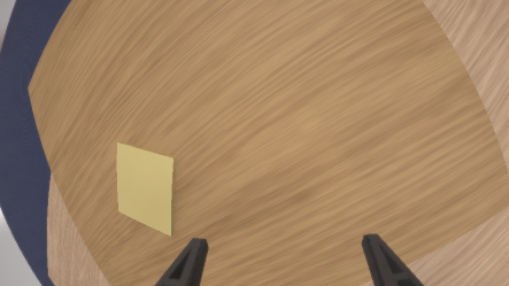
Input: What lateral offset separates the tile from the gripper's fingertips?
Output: From here, 10.7 centimetres left.
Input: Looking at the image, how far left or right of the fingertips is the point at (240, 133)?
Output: Around 2.6 centimetres left.
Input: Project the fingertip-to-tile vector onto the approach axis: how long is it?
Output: It's 8.8 centimetres.
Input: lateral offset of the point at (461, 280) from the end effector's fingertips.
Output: About 12.9 centimetres right, I think.
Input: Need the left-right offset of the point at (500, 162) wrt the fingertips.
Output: Best guess: 13.6 centimetres right.
